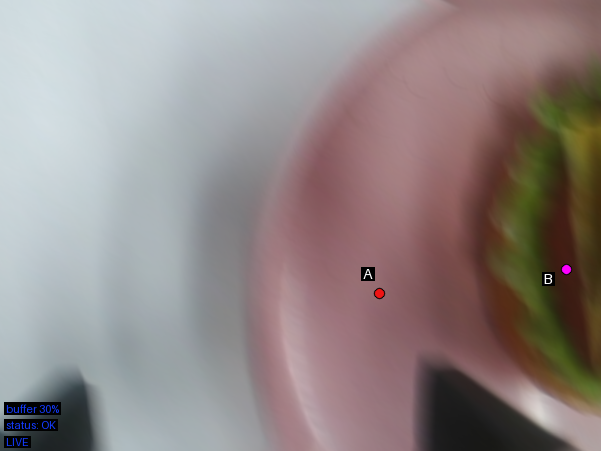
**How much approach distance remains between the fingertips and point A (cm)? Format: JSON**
{"estimate_cm": 7.5}

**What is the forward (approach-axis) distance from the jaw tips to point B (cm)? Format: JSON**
{"estimate_cm": 5.2}

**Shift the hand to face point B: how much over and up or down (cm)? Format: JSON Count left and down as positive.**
{"left_cm": -9.0, "down_cm": -1.0}

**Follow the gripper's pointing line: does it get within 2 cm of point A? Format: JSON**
{"estimate": false}

